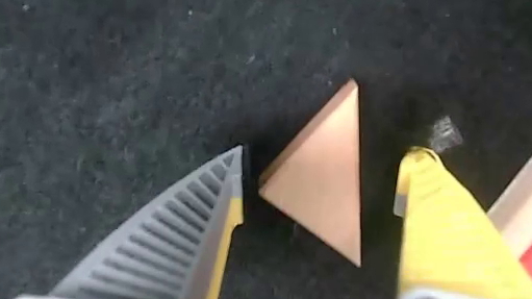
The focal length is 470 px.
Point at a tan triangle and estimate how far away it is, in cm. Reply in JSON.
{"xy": [321, 183], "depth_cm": 11.8}
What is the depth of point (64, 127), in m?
0.113
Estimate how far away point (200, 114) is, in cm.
11.4
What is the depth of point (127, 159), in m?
0.116
